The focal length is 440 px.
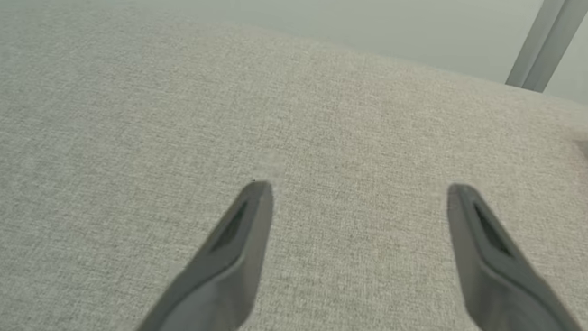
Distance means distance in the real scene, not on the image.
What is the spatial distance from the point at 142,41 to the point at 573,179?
34.2cm

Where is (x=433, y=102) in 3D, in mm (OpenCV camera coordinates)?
(114, -52, 348)

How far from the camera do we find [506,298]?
0.071 m

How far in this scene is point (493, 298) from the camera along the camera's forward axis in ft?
0.241

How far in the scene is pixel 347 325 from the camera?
7.31 inches

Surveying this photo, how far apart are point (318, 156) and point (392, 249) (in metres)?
0.078

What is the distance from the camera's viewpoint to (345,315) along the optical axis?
7.43 inches

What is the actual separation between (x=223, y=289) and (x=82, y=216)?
0.161 m

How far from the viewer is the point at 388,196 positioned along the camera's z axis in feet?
0.815

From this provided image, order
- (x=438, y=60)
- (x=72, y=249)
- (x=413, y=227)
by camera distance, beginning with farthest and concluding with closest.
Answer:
(x=438, y=60), (x=413, y=227), (x=72, y=249)

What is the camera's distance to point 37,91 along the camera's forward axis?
29.0 centimetres

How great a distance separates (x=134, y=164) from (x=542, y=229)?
0.233m

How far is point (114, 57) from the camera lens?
33.8 centimetres

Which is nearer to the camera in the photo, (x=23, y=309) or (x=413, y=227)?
(x=23, y=309)

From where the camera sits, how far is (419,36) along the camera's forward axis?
0.700 meters

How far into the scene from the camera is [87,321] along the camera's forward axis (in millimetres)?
177

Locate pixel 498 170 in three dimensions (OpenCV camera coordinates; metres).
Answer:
(0.138, 0.003, 0.282)

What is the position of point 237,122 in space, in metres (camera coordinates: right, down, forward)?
(-0.035, -0.028, 0.286)

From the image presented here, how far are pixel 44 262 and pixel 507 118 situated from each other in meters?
0.330

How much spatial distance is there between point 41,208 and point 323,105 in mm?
183

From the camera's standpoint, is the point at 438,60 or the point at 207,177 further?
the point at 438,60

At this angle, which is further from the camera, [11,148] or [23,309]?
[11,148]

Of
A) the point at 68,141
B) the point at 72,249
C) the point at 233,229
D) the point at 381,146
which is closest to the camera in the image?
the point at 233,229
